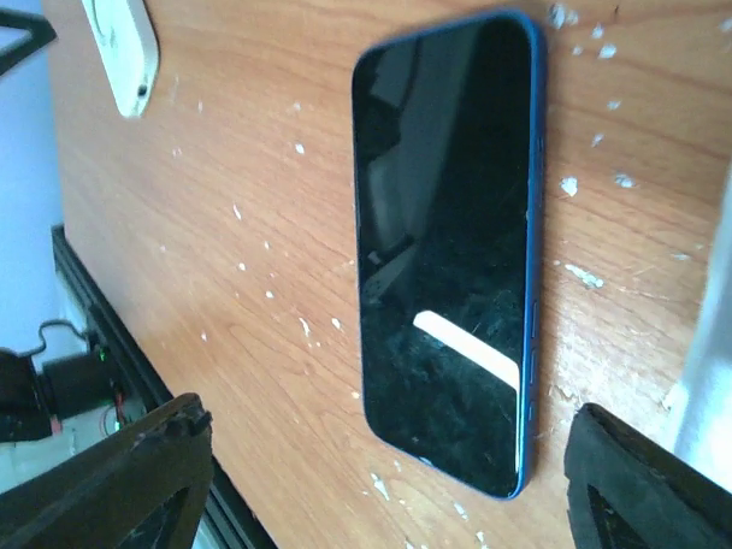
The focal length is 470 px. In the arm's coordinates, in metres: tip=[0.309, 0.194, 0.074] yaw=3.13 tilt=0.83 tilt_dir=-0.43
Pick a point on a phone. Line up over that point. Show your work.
Phone: pixel (450, 96)
Going straight down, the gripper lands at: (532, 346)
Offset right in the picture ≈ -0.028 m
Offset up in the picture ≈ 0.071 m
Picture right, in the arm's axes = (cos(yaw), sin(yaw)) = (cos(3.13), sin(3.13)) = (-1.000, 0.012)
Picture up, in the arm's axes = (-sin(yaw), cos(yaw)) = (-0.012, -1.000)
Move = offset right × picture right + offset up × picture up = -0.028 × (-1.000, 0.012) + 0.071 × (-0.012, -1.000) = (0.027, -0.071) m
Target = tip + move = (0.309, 0.194) + (0.027, -0.071) = (0.336, 0.123) m
Length of the move = √(0.027² + (-0.071)²) = 0.076 m
Lined up before moving (within 0.02 m)? 0.076 ≥ 0.02, so no
